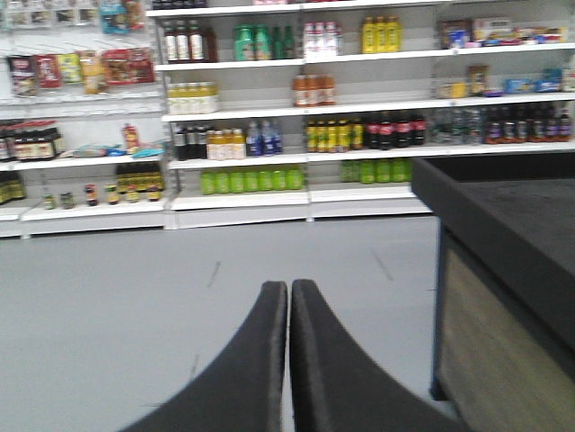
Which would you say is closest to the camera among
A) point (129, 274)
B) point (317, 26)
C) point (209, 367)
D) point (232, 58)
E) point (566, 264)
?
point (209, 367)

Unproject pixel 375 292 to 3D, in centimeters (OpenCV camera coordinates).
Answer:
(40.5, 39.4, 197.4)

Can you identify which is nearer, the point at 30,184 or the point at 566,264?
the point at 566,264

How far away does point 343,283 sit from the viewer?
2067 mm

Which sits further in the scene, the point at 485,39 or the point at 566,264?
the point at 485,39

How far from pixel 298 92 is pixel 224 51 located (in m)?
0.552

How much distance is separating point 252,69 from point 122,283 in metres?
1.546

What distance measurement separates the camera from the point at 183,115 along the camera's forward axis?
2.693m

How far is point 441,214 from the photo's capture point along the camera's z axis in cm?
103.6

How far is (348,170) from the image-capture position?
3047 mm

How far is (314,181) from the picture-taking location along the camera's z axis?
3.142 m

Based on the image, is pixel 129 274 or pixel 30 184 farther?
pixel 30 184

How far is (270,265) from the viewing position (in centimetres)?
227.6

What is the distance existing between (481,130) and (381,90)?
0.683 meters

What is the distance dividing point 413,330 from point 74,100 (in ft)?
8.230

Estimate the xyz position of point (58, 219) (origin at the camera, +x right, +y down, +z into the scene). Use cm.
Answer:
(-139.6, 9.8, 278.0)

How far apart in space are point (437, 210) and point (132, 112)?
7.997ft

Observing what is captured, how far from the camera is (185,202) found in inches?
113.59

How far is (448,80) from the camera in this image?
2.945 meters

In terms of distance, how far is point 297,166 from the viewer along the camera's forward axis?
294.6cm

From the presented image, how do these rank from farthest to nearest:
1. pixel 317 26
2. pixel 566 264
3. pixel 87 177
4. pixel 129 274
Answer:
pixel 87 177 > pixel 317 26 > pixel 129 274 > pixel 566 264

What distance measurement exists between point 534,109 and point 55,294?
294.1 cm

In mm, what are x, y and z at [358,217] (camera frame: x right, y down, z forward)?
(475, 92, 2871)
